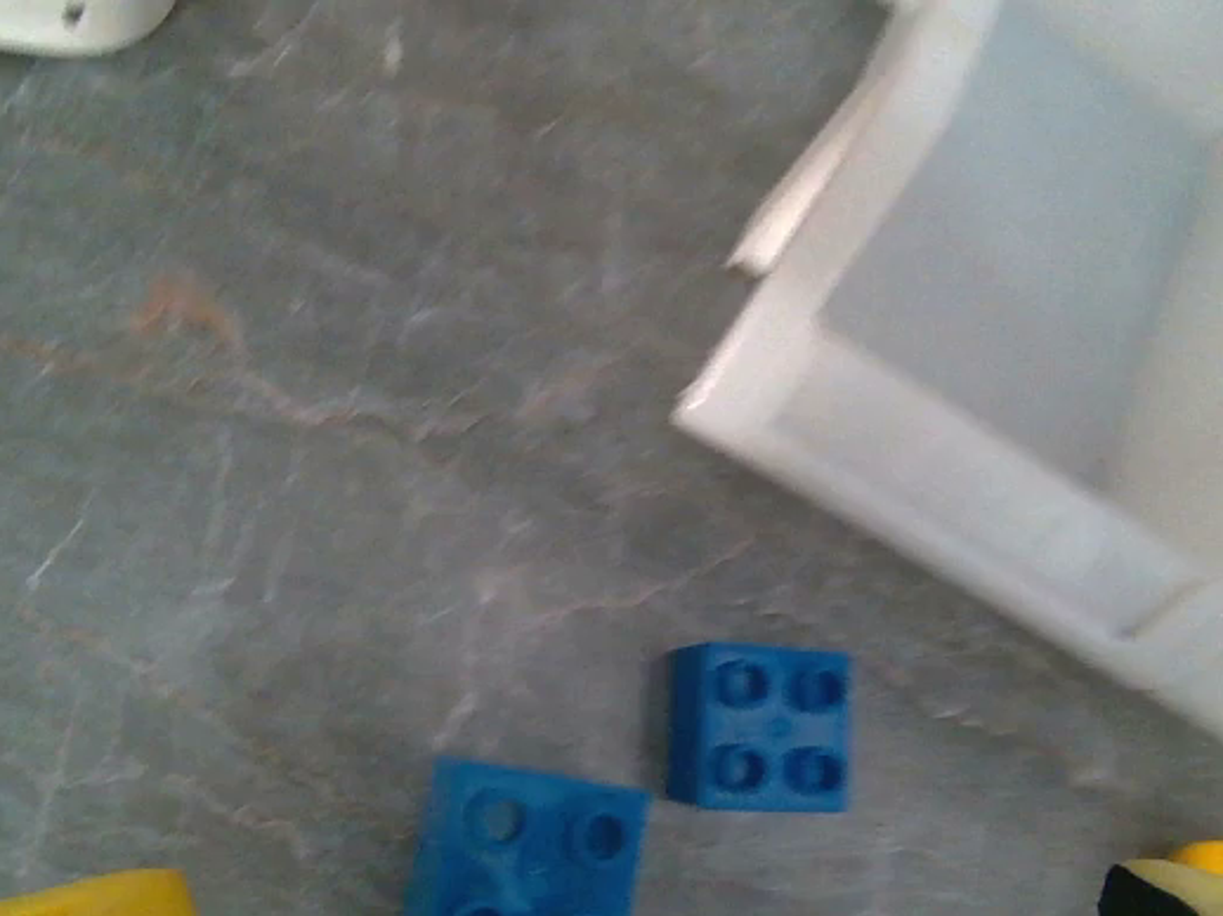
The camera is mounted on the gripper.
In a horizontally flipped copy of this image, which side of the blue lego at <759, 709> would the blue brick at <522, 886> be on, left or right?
right
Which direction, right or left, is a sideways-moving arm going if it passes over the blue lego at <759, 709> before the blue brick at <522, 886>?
left
